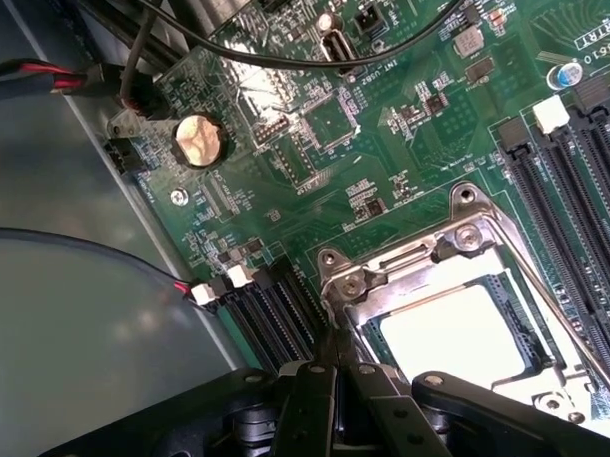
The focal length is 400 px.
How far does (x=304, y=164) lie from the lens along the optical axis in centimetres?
15.3

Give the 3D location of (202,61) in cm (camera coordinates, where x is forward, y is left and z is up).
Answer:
(15.4, 4.0, 6.5)

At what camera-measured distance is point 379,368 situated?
11.5 cm

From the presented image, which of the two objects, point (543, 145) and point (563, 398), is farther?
point (563, 398)

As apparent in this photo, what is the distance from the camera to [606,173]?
120 millimetres

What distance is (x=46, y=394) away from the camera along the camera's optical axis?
112mm

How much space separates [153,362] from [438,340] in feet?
0.356

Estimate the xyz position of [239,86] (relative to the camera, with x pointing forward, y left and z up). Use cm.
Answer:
(15.2, 2.5, 5.5)

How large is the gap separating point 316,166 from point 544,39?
8.2 cm

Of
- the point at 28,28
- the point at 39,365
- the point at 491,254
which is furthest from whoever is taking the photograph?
the point at 28,28

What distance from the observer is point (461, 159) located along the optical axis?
0.136 m

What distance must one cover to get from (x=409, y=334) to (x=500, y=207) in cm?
5.7

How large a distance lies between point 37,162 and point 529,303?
0.184 m

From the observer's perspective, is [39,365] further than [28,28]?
No

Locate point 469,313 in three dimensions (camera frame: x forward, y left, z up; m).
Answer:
(0.141, -0.059, -0.031)

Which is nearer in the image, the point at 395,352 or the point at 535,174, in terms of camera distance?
the point at 535,174

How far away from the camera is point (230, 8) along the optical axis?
0.518 feet

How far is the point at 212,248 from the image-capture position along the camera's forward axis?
0.177 meters

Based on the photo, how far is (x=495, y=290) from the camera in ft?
0.455

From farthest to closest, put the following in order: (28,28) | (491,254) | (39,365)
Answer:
(28,28)
(491,254)
(39,365)

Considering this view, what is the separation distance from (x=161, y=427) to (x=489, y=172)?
0.404ft

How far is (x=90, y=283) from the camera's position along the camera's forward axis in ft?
0.460

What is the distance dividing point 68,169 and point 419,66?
0.446ft
